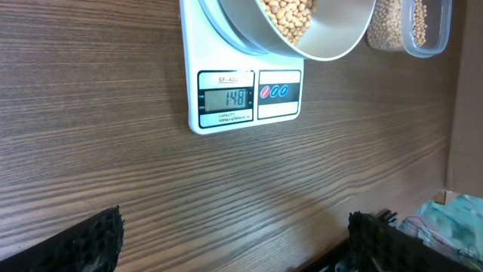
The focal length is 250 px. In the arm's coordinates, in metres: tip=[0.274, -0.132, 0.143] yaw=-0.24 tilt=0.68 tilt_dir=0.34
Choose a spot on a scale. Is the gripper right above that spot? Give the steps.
Scale: at (244, 79)
Spot straight below the gripper: (145, 156)
Gap right in the image ≈ 0.095 m
Gap up in the image ≈ 0.076 m
Image right, in the arm's axes = (cos(yaw), sin(yaw)) = (cos(-0.24), sin(-0.24)) = (0.971, -0.238)
Image up, in the arm's axes = (-sin(yaw), cos(yaw)) = (0.238, 0.971)
Move = gap right · image right + gap up · image up = 0.095 · (0.971, -0.238) + 0.076 · (0.238, 0.971) = (0.110, 0.051) m
Goal = tip + move = (0.274, -0.132) + (0.110, 0.051) = (0.384, -0.081) m
Distance to move = √(0.110² + 0.051²) = 0.121 m
Lined up (within 0.02 m)? 0.121 ≥ 0.02, so no
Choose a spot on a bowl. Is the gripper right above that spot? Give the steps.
Bowl: at (330, 38)
Spot straight below the gripper: (145, 156)
Gap right in the image ≈ 0.156 m
Gap up in the image ≈ 0.114 m
Image right, in the arm's axes = (cos(yaw), sin(yaw)) = (cos(-0.24), sin(-0.24)) = (0.971, -0.238)
Image up, in the arm's axes = (-sin(yaw), cos(yaw)) = (0.238, 0.971)
Move = gap right · image right + gap up · image up = 0.156 · (0.971, -0.238) + 0.114 · (0.238, 0.971) = (0.179, 0.074) m
Goal = tip + move = (0.274, -0.132) + (0.179, 0.074) = (0.453, -0.058) m
Distance to move = √(0.179² + 0.074²) = 0.194 m
Lined up (within 0.02 m)? 0.194 ≥ 0.02, so no
